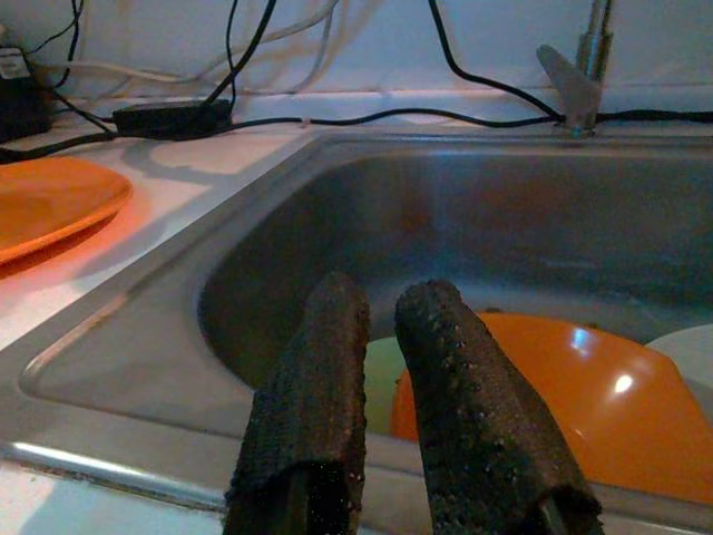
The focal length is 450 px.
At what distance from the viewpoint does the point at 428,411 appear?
77mm

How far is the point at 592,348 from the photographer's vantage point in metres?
0.333

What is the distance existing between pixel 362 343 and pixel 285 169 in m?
0.338

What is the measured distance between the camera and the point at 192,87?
0.572 m

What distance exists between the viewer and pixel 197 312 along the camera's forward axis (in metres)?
0.210

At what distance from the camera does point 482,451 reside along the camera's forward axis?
60 mm

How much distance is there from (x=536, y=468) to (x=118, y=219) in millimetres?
328

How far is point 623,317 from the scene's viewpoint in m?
0.444

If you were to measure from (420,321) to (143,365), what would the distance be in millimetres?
124

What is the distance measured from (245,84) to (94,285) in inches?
15.90

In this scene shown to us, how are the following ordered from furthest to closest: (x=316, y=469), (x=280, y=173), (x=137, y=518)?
(x=280, y=173)
(x=137, y=518)
(x=316, y=469)

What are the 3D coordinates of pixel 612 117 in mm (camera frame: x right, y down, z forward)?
(269, -152, 465)

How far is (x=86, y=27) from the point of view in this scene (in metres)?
0.580

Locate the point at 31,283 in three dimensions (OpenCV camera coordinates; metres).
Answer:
(-0.170, 0.011, 0.234)

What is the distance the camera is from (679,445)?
0.270 metres

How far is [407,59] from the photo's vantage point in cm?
50.6

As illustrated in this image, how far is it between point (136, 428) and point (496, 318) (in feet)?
0.933

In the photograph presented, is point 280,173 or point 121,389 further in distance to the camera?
point 280,173

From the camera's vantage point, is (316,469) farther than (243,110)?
No

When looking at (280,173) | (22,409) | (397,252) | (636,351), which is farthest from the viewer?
(397,252)

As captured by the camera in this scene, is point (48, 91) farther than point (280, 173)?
Yes

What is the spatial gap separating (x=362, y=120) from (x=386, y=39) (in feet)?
0.302

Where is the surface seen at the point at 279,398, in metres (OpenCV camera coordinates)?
(-0.011, 0.020, 0.067)
